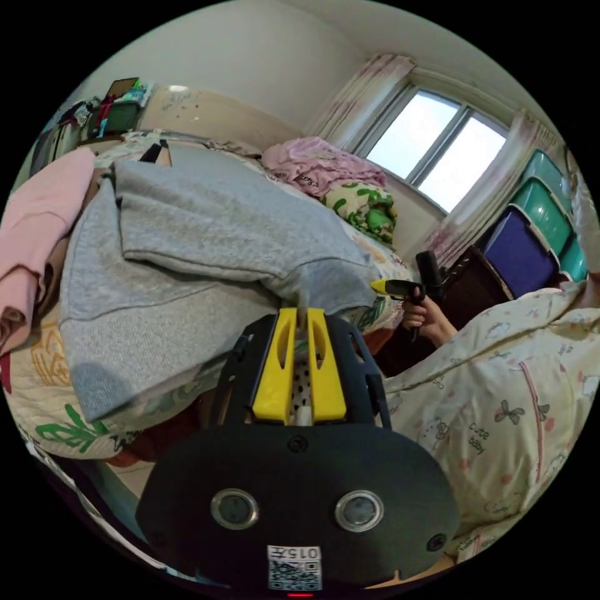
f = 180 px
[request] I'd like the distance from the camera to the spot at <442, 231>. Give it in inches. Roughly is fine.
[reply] 55
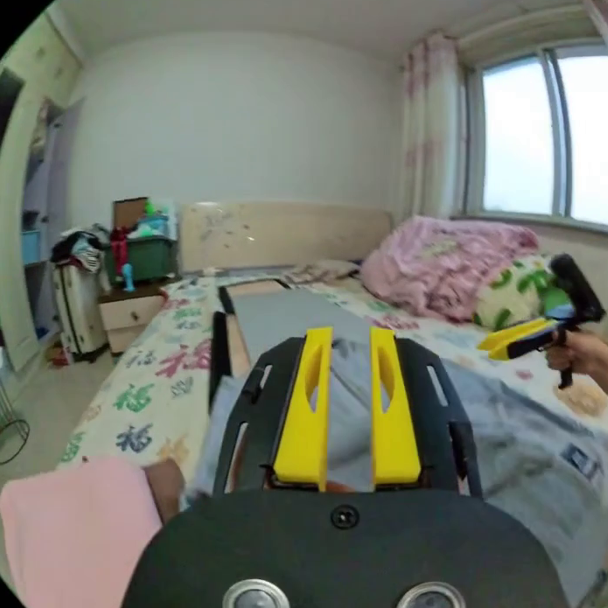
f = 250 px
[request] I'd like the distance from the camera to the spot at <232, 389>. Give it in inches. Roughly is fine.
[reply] 28
